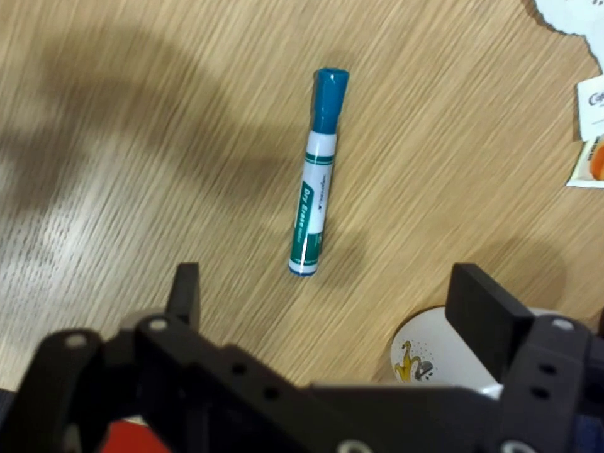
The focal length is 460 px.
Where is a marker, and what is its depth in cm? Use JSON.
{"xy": [314, 182], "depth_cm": 27.2}
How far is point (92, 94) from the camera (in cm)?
25.5
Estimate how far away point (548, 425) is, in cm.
7.5
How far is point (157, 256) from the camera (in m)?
0.30
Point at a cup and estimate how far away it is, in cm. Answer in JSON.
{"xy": [436, 350], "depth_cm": 30.7}
